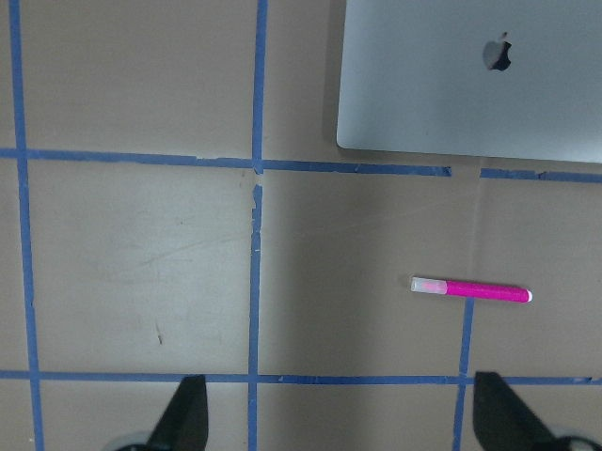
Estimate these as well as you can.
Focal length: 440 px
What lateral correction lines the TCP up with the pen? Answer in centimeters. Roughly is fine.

Right by 17 cm

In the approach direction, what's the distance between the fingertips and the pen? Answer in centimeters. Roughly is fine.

About 31 cm

